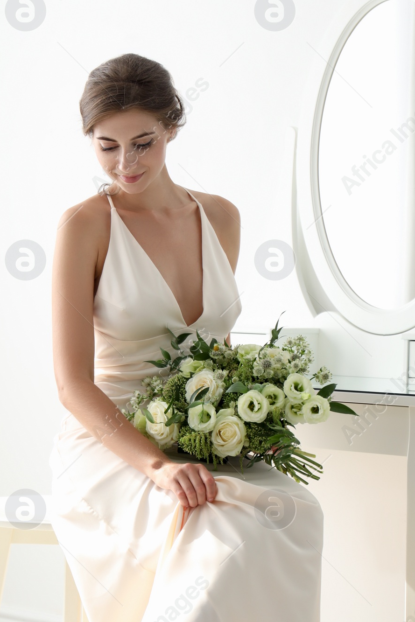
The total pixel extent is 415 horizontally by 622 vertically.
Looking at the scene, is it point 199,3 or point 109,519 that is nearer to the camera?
point 109,519

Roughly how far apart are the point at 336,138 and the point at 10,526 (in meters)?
1.50

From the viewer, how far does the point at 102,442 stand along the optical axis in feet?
7.96

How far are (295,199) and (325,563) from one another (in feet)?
3.55

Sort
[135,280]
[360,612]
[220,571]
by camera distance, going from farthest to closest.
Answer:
[360,612]
[135,280]
[220,571]

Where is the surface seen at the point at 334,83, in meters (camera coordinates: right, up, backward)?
(0.36, 0.65, -3.32)

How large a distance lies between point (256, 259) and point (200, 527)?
139 centimetres

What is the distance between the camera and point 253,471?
2463 millimetres

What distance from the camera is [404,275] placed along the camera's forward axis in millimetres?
3128

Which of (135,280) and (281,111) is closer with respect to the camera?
(135,280)

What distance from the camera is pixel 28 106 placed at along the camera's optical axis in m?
4.01

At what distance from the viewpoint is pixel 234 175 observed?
354 centimetres

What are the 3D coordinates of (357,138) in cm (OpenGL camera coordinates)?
(42, 49, -326)

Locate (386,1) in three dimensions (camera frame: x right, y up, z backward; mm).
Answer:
(491, 850, -3203)

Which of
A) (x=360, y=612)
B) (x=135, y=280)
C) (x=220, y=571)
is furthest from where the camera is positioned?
(x=360, y=612)

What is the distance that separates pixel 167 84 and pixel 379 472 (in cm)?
132

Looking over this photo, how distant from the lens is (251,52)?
3.49 m

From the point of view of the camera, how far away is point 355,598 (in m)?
3.28

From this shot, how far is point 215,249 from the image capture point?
2733 mm

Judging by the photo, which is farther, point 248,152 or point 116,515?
point 248,152

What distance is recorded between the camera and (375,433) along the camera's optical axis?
275 centimetres

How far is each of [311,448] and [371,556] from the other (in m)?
0.36

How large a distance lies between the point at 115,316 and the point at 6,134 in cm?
173
